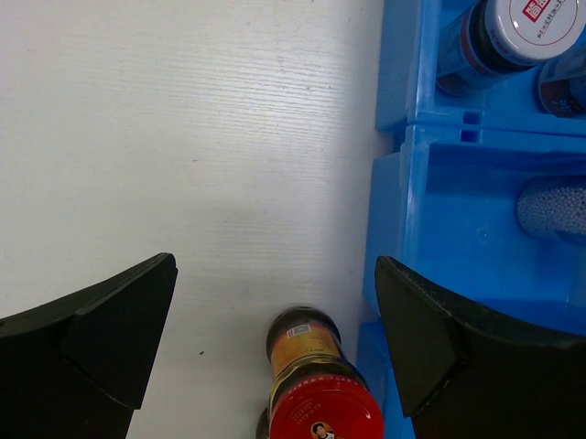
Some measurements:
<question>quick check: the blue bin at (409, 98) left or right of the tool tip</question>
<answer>right</answer>
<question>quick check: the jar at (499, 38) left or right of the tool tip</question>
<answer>right</answer>
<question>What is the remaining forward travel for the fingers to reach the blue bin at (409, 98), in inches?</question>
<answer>about 4.5 in</answer>
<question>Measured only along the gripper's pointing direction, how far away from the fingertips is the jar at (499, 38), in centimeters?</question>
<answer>about 15.1 cm</answer>
